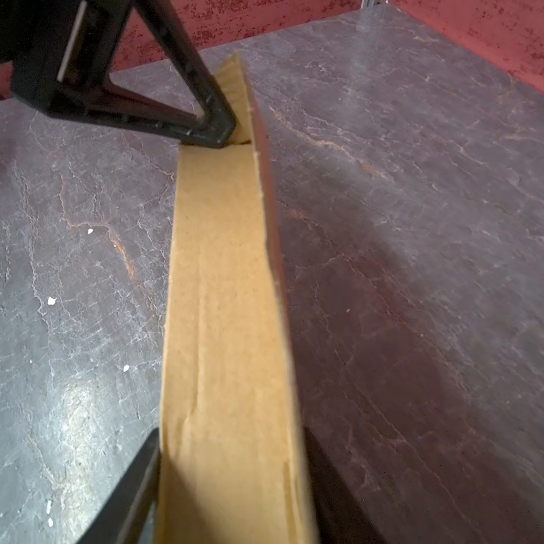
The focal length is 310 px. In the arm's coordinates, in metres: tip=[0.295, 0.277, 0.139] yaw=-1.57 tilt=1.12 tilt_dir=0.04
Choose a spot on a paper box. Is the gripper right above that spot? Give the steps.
Paper box: at (218, 312)
Where the gripper would land: (222, 447)
Gap right in the image: about 0.000 m
Gap up in the image: about 0.035 m
Image right, in the arm's axes = (cos(yaw), sin(yaw)) = (cos(-1.57), sin(-1.57)) = (0.001, -1.000)
Image up, in the arm's axes = (-sin(yaw), cos(yaw)) = (1.000, 0.001)
Move = gap right * image right + gap up * image up = 0.000 * (0.001, -1.000) + 0.035 * (1.000, 0.001) = (0.035, 0.000) m
Goal = tip + move = (0.295, 0.277) + (0.035, 0.000) = (0.330, 0.277) m
Length of the move = sqrt(0.035^2 + 0.000^2) = 0.035 m
Lined up (within 0.02 m)? 0.035 >= 0.02, so no
